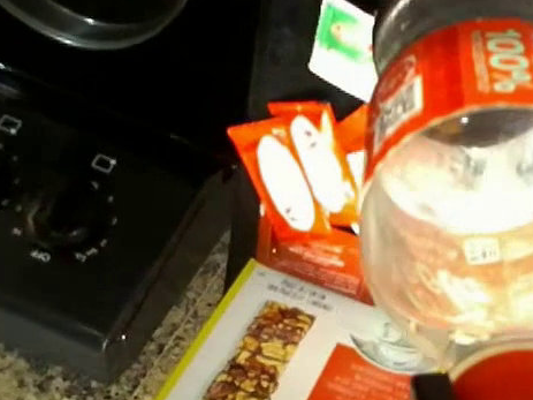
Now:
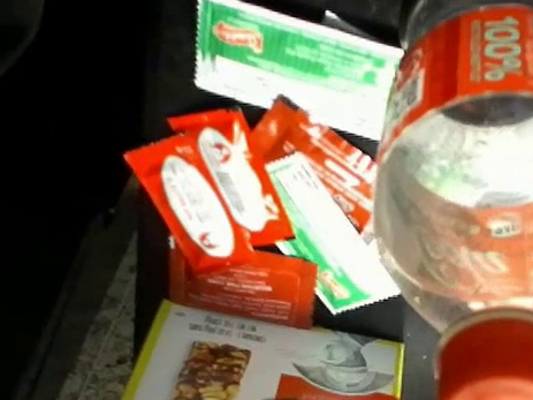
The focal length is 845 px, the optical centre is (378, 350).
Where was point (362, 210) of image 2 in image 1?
hidden
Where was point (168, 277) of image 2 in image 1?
[257, 239]
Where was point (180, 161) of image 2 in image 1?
[274, 142]
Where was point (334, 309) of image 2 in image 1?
hidden
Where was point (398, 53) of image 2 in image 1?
hidden
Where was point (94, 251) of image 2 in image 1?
[210, 202]
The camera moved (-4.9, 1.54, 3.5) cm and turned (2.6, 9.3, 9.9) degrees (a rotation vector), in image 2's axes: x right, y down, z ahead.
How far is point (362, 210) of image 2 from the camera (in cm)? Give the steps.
Match in image 1: hidden, so can't triangulate
Depth ≈ 40.6 cm
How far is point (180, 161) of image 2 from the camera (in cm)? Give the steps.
Match in image 1: (274, 142)
Lens distortion: small
Without the rotation = (274, 142) rotated by (-2.6, -9.3, -9.9) degrees = (101, 209)
Disparity in x = 101 - 180 = -79 px
Pixels from centre = 101 - 378 = -277 px
Depth = (focal length * move right - pixels from centre * move ahead) / disparity = (845 * (-4.9) - (-277) * 3.5) / (-79) = (-4140.5 - (-969.5)) / (-79) = -3171 / (-79) = 40.1 cm
